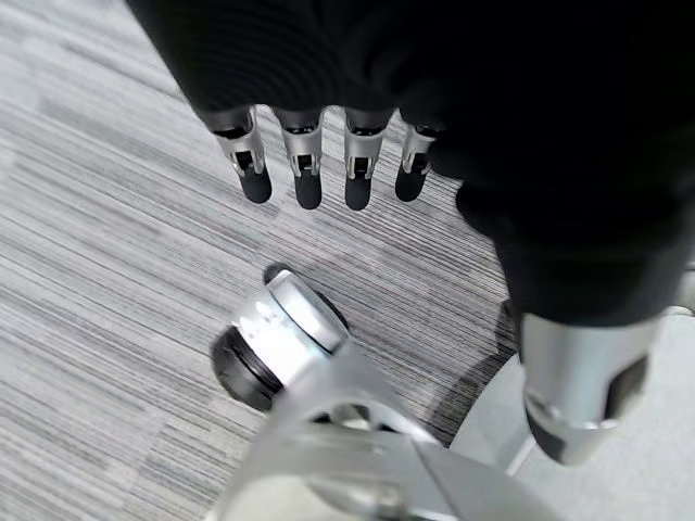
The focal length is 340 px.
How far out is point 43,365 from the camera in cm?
58.5

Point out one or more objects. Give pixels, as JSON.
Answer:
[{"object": "floor", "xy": [98, 218]}]

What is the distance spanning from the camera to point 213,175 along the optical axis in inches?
23.45

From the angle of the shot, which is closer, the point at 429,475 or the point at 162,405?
the point at 429,475

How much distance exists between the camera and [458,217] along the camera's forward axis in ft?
1.924

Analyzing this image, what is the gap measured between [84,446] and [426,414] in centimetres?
57.8

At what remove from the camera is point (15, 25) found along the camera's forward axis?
62.3 cm

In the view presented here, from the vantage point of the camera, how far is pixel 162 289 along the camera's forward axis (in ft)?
1.926

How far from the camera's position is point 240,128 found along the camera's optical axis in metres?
0.124

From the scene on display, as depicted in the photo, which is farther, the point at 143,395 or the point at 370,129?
the point at 143,395

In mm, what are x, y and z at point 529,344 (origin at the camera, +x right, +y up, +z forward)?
(38, -14, 74)

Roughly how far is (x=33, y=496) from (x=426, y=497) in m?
0.773

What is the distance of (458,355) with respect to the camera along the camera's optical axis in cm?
57.2

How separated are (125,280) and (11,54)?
19.31 inches

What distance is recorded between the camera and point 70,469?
1.874ft

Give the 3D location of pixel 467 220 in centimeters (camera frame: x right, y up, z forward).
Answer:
(2.1, 1.1, 6.3)

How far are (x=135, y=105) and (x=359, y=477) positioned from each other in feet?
2.366

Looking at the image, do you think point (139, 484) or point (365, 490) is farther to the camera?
point (139, 484)
